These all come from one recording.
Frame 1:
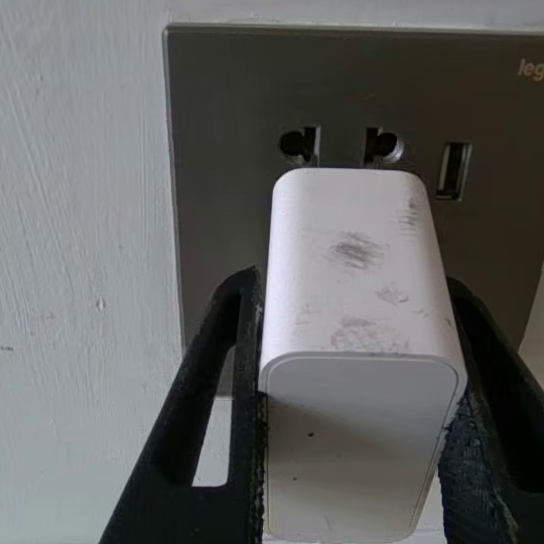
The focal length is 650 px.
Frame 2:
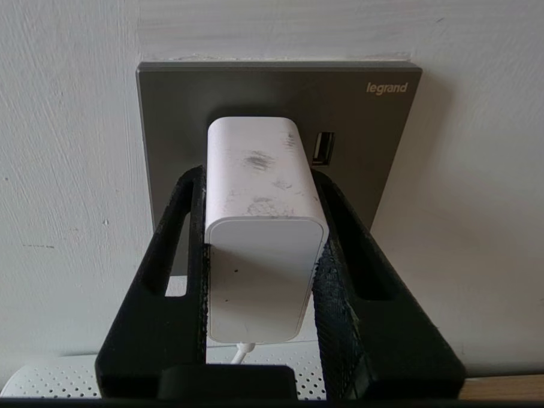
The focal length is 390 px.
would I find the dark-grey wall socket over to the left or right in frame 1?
right
